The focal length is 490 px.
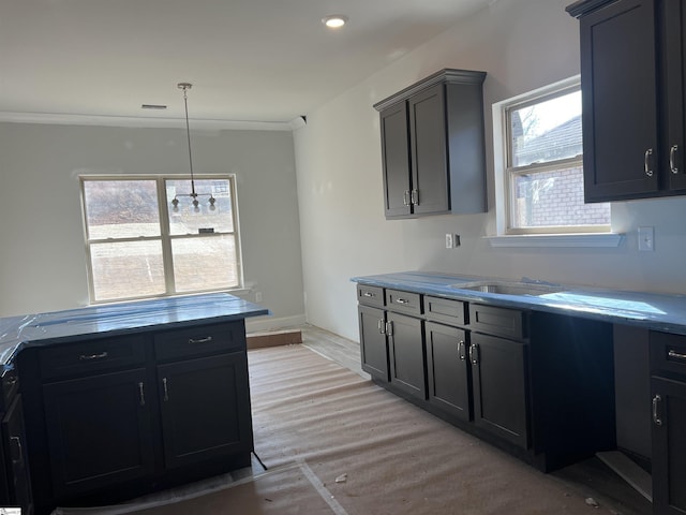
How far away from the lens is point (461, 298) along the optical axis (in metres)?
2.81

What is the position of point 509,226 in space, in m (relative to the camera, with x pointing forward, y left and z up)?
(3.37, -1.16, 0.21)

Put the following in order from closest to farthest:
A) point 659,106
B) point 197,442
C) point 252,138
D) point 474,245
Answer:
point 659,106
point 197,442
point 474,245
point 252,138

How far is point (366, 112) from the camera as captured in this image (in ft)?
15.7

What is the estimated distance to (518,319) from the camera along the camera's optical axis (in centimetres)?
245

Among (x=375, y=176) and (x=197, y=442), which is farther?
(x=375, y=176)

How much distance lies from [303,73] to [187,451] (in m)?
3.33

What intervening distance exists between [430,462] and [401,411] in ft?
2.41

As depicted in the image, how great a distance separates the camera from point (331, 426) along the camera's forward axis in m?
3.23

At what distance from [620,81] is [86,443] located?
117 inches

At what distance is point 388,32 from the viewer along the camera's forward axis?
361 cm

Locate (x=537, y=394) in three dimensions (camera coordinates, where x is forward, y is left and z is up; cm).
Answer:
(243, -97, -68)

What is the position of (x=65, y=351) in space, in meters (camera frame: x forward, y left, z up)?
(2.27, 1.29, -0.44)

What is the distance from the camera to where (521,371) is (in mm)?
2455

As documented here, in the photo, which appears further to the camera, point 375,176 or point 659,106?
point 375,176

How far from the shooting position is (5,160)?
511 cm

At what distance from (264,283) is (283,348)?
129 cm

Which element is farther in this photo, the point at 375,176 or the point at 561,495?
the point at 375,176

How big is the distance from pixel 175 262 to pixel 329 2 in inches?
153

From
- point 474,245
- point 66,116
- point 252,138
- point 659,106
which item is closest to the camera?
point 659,106

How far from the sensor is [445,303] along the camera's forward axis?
2.96m

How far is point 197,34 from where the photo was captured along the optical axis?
3416mm

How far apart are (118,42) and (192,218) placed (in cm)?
278
